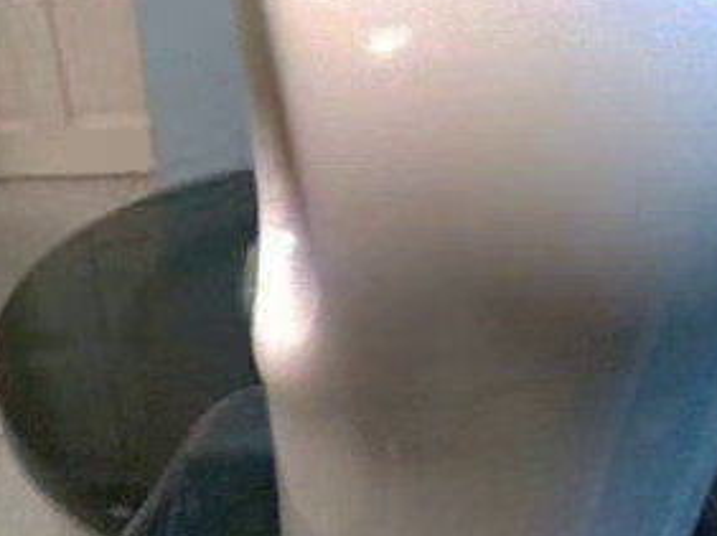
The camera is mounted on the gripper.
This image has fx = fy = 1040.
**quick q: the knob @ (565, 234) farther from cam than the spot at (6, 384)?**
no

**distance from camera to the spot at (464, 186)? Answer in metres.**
Measured from the camera, the spot at (464, 186) is 0.058 m away.

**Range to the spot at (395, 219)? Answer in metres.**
In camera coordinates, the spot at (395, 219) has a depth of 0.061 m.

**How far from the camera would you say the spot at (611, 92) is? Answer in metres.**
Relative to the camera, the spot at (611, 92) sits at a depth of 0.058 m.

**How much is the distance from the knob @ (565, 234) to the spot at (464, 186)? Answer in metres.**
Straight-line distance, the knob @ (565, 234) to the spot at (464, 186): 0.006 m.

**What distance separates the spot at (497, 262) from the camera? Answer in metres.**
By my estimate, the spot at (497, 262) is 0.060 m from the camera.

